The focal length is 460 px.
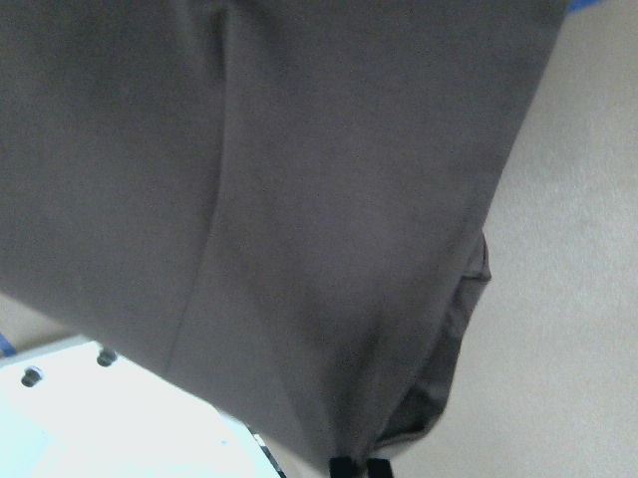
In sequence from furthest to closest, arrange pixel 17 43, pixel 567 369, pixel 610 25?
pixel 567 369
pixel 17 43
pixel 610 25

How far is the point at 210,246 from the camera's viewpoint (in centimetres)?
22.6

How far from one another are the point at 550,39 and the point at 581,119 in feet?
0.125

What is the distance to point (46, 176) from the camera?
23.7 cm

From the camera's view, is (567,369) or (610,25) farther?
(567,369)

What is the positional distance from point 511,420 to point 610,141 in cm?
17.8

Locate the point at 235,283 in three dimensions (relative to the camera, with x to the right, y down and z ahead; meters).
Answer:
(-0.041, 0.022, 0.221)

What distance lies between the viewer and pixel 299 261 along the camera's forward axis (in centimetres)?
21.3

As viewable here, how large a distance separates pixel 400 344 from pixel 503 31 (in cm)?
13.3

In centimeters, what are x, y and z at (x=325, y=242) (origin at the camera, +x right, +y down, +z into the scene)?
(0.2, 0.2, 21.1)

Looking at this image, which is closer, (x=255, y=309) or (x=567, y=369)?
(x=255, y=309)

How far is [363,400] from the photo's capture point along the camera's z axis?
17.8 centimetres

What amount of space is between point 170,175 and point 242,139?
43 millimetres

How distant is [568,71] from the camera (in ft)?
0.627

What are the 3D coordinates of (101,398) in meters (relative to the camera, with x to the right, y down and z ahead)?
(-0.174, 0.128, 0.366)

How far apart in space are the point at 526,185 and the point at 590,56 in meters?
0.059

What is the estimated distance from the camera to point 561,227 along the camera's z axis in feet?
0.733

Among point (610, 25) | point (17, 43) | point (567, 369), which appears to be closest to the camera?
point (610, 25)

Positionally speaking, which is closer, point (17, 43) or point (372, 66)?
point (372, 66)

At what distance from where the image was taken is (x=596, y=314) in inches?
9.61

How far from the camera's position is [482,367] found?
0.272 meters

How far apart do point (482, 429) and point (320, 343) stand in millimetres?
159

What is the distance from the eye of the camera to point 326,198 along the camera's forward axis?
20.9 centimetres
